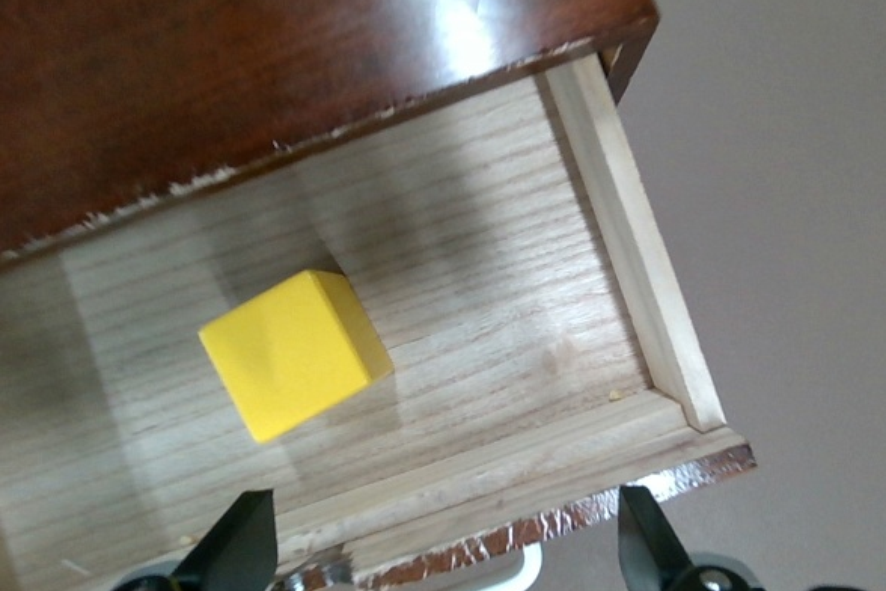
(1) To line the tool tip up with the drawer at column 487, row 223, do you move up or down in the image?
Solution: up
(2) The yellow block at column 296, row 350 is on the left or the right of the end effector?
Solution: left
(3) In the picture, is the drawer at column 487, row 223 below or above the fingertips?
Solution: Above.
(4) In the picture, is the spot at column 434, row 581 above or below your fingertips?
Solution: Below.
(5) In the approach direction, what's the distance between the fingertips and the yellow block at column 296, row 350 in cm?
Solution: 5.6
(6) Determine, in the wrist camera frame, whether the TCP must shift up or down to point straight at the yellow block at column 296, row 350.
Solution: up
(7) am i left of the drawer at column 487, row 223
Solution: Yes.
